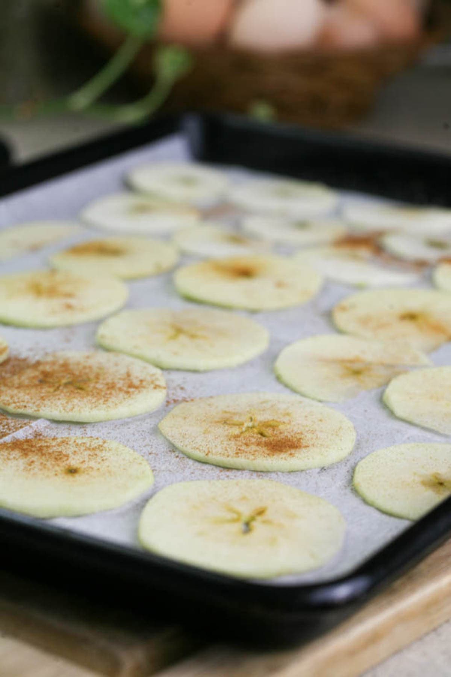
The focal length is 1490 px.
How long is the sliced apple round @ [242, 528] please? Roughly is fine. 70 mm
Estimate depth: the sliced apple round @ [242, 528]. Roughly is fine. 512 mm
